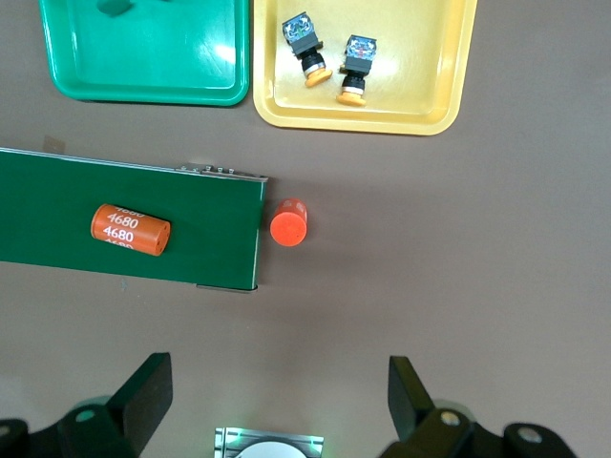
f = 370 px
What left-right and up-down translation of the end effector aligns it with the orange cylinder at (119, 226), leaving depth alone (cm)?
left 21.8 cm, up 3.1 cm

How much reach is still needed along the approach axis to get level with the orange cylinder at (119, 226) (cm)?
around 29.6 cm

